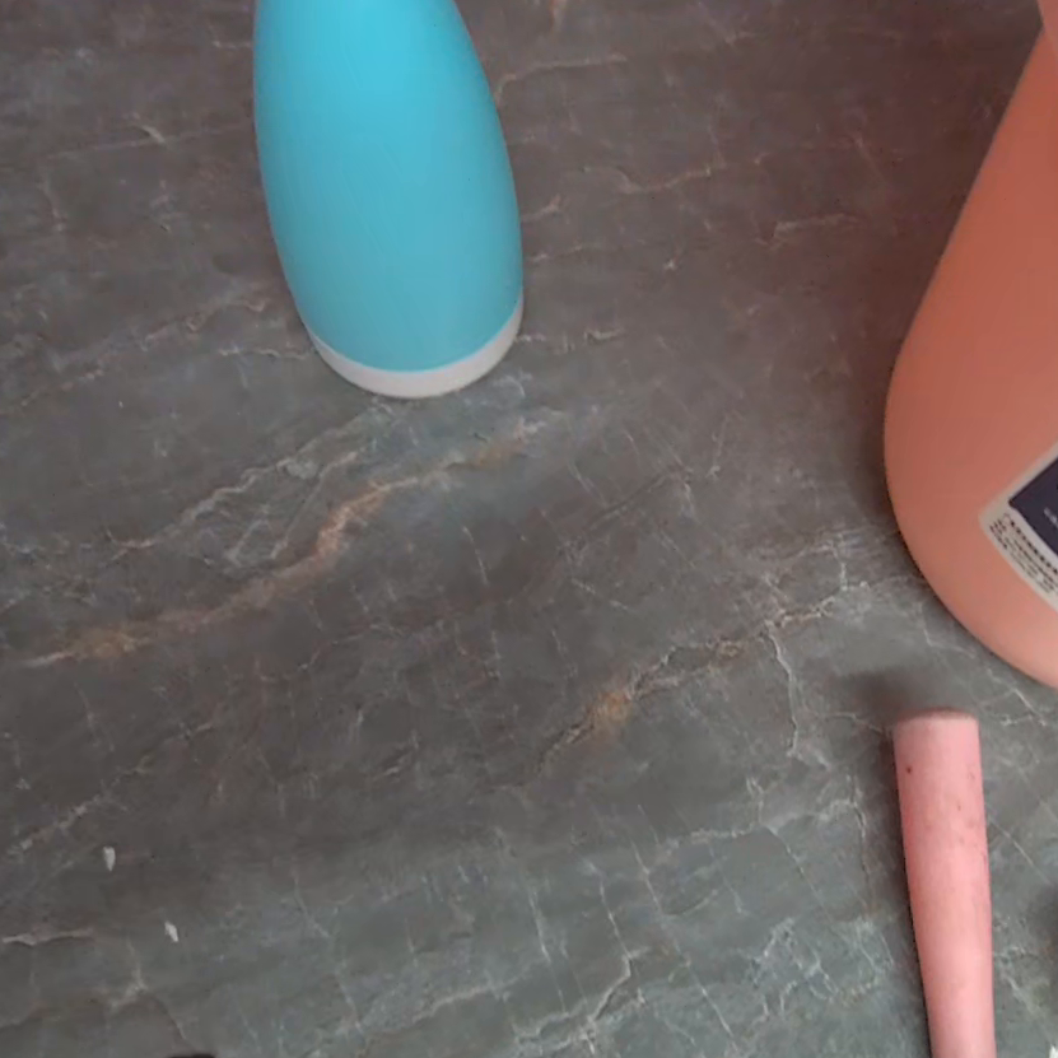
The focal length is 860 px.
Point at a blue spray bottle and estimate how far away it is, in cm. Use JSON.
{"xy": [381, 136], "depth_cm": 23.5}
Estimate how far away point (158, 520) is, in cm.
29.5
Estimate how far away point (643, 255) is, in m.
0.35
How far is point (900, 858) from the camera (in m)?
0.28
